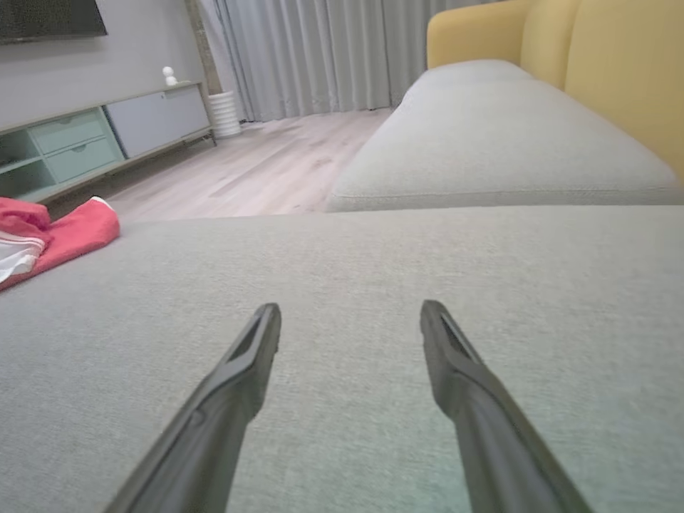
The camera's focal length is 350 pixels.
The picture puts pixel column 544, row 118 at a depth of 72.0 centimetres.
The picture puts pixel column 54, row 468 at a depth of 17.7 centimetres.
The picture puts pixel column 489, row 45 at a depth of 238.3 centimetres.
